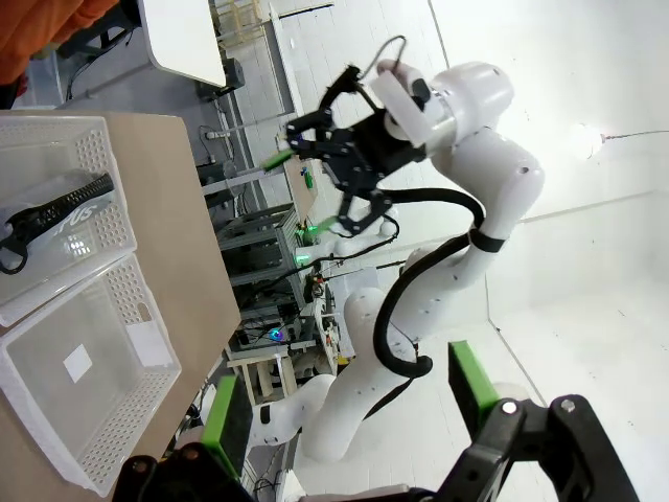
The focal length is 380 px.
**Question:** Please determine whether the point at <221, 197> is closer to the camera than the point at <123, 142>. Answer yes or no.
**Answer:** No.

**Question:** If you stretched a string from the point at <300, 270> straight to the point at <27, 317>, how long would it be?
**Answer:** I'd say 7.3 ft.

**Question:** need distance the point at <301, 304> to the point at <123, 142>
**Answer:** 6.9 ft

